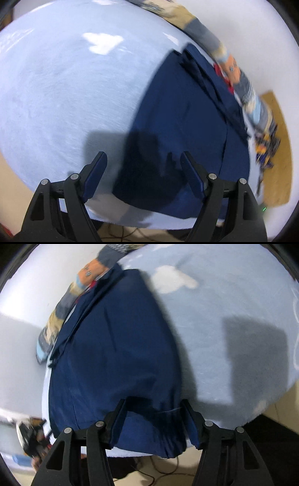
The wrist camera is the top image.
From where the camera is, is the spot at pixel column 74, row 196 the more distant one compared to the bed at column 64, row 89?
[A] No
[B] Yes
A
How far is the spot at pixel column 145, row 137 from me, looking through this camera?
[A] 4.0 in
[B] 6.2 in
B
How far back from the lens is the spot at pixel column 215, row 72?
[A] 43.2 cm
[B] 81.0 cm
A
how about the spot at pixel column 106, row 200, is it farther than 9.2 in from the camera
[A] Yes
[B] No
B
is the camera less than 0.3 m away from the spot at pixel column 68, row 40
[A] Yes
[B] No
A
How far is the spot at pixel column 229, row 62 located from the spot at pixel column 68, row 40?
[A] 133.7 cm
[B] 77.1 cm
B
